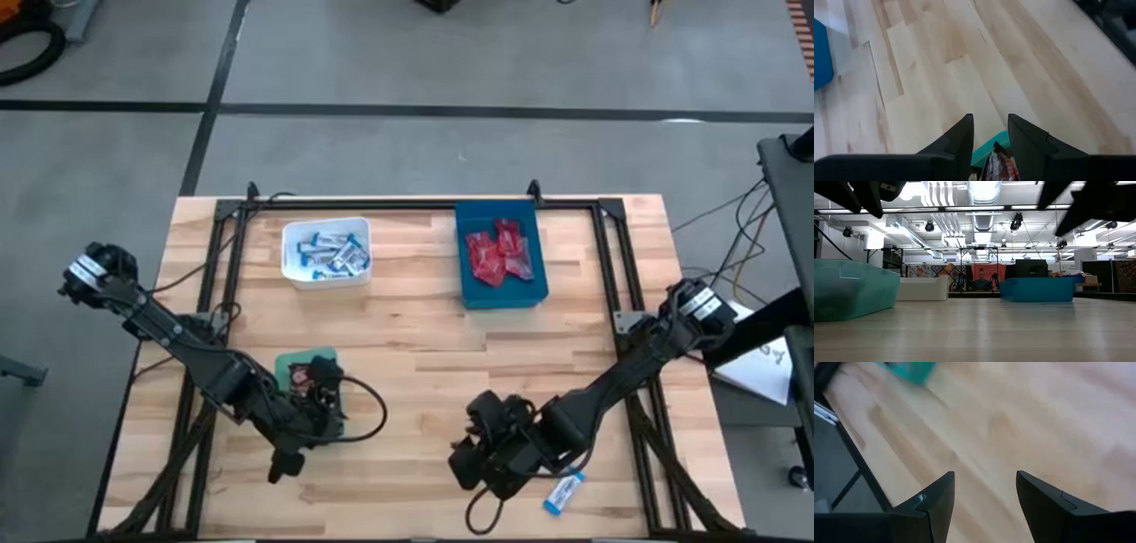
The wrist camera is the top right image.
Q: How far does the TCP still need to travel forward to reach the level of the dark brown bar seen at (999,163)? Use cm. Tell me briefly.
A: Something like 5.5 centimeters.
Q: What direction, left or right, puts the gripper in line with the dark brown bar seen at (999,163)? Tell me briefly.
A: The dark brown bar seen at (999,163)? right.
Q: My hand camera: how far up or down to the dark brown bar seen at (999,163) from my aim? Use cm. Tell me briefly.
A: You need 8.9 centimeters down.
